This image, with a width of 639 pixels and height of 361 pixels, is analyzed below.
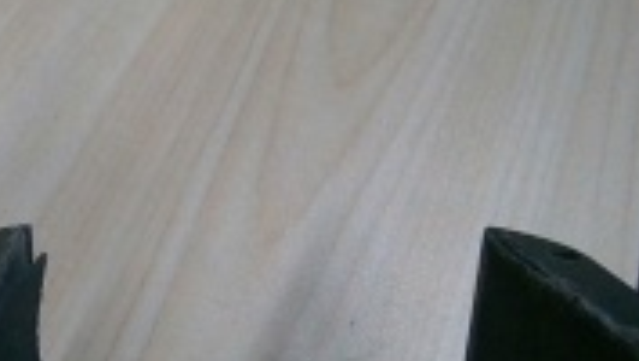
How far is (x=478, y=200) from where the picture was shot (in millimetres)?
159

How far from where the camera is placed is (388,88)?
16.6 cm

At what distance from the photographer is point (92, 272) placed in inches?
4.88

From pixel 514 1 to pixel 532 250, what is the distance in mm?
109

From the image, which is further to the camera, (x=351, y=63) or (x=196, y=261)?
(x=351, y=63)

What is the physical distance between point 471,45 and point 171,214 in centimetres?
8.2

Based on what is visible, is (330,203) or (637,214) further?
(637,214)

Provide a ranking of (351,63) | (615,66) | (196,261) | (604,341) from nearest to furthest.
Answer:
(604,341) < (196,261) < (351,63) < (615,66)

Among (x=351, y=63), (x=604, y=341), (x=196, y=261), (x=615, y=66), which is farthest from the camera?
(x=615, y=66)

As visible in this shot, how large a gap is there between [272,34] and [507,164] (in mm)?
54

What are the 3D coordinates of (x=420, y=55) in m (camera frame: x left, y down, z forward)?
(-0.020, -0.026, 0.174)

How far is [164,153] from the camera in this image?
0.140 m

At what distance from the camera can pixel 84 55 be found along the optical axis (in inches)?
5.69

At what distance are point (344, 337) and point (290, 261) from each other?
16mm

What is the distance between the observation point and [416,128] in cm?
16.3

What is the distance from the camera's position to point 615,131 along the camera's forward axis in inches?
7.16

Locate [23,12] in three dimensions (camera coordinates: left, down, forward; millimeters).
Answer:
(56, -32, 144)

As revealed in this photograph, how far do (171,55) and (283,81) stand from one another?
23 millimetres

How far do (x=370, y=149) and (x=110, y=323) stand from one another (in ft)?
0.205

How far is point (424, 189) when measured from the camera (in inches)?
6.15

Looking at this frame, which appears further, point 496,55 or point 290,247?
point 496,55

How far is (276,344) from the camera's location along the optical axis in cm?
12.9

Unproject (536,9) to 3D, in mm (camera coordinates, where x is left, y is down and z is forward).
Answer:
(-48, -39, 193)
